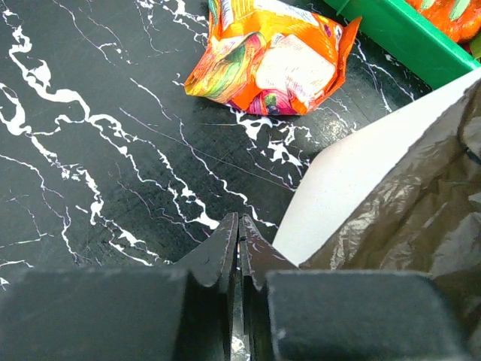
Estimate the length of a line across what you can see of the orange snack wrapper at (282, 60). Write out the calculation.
Physical size ≈ 12.6 cm
Opposite edges: (207, 44), (344, 74)
Size in pixels = √((344 - 207)² + (74 - 44)²) = 140 px
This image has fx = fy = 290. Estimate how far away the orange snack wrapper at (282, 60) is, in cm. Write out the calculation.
Depth = focal length × physical size / size in pixels = 290 × 12.6 / 140 = 26.1 cm
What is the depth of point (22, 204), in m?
0.251
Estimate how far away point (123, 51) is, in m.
0.272
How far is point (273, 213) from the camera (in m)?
0.287
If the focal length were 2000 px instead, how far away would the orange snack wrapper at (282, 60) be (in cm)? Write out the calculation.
Depth = focal length × physical size / size in pixels = 2000 × 12.6 / 140 = 180.0 cm
